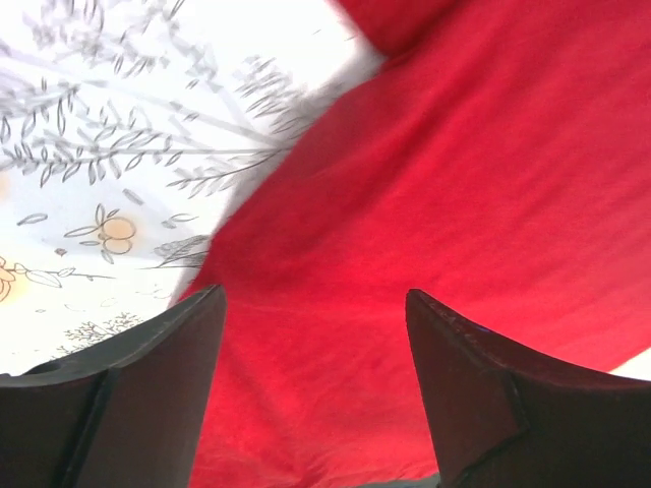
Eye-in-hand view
(1) Tell me if the spot at column 287, row 472 is beyond 79 cm from the camera. True or false?
Solution: false
(2) How much more remote from the camera is the spot at column 629, row 304 than the spot at column 449, row 125?
Solution: 18.5 cm
(3) Need depth of the spot at column 197, row 397 from the camera.
Solution: 12.0 cm
(4) In the actual world, the spot at column 66, row 122 is how far from the spot at column 171, row 286?
Solution: 7.3 cm
(5) Give me the range from the camera to the spot at column 171, row 286.
Solution: 16.0 cm
